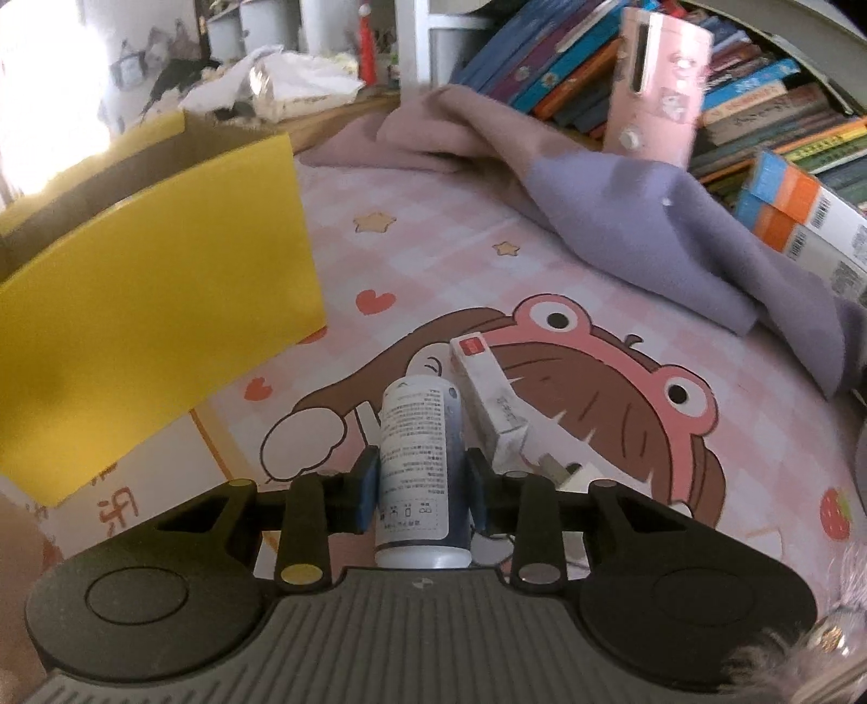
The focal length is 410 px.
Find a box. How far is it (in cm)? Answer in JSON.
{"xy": [486, 389], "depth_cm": 16.8}
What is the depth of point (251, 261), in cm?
17.6
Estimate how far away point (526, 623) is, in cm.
4.7
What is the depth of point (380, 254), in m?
0.29
